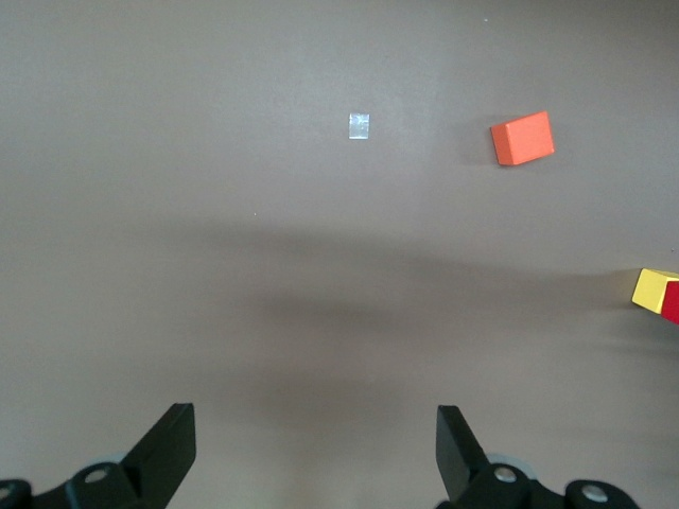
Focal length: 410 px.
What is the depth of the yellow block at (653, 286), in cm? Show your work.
Real span ≈ 5.1 cm
Endpoints: (644, 307), (661, 272)
Span in pixels = √((661 - 644)² + (307 - 272)²) = 39 px
Distance = focal length × real span / span in pixels = 410 × 5.1 / 39 = 53.6 cm
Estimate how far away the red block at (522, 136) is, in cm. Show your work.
Real span ≈ 4.9 cm
Endpoints: (517, 119), (529, 160)
Span in pixels = √((529 - 517)² + (160 - 119)²) = 43 px
Distance = focal length × real span / span in pixels = 410 × 4.9 / 43 = 46.7 cm
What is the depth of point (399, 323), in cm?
57.4
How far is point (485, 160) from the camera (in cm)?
52.5
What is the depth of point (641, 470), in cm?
63.2
